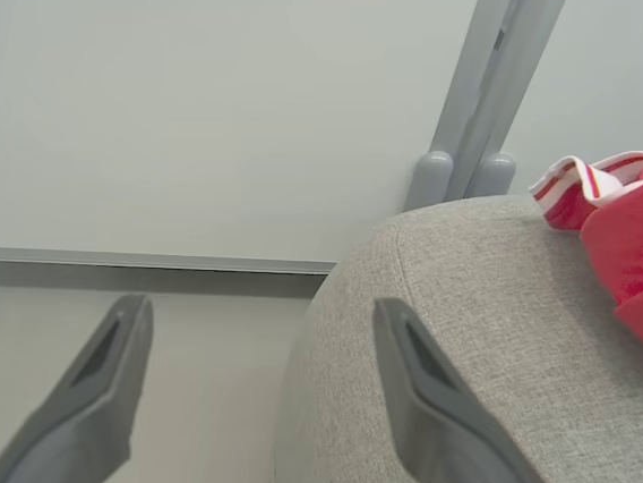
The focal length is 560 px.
(1) is the surface at x=327, y=304 nearer to camera compared to the grey upright post at x=512, y=9
Write 1 for yes and 0 for no.
Solution: 1
(2) Nearer to camera: the surface at x=256, y=426, or the surface at x=371, y=418?
Solution: the surface at x=371, y=418
(3) Distance from the surface at x=275, y=299 to the grey upright post at x=512, y=9?
Solution: 41.3 cm
(4) does the surface at x=539, y=375 sit further than 34 cm away from the lens
Write 1 for yes and 0 for no.
Solution: 0
(5) Depth of the surface at x=275, y=299 from the viewer?
Solution: 72.8 cm
